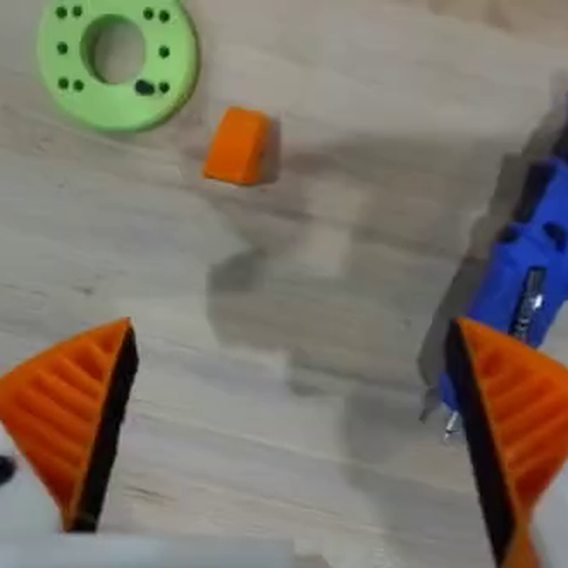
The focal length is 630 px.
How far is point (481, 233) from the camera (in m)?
0.384
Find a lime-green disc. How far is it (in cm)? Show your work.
Position in the image: (126, 105)
Edges: (40, 65), (197, 65)
Apparent size = 197 - 40 = 157 px
True size ~ 8.9 cm
Depth = focal length * true size / apparent size = 630 * 8.9 / 157 = 35.7 cm
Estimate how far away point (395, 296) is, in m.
0.392
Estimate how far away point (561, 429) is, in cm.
13.2
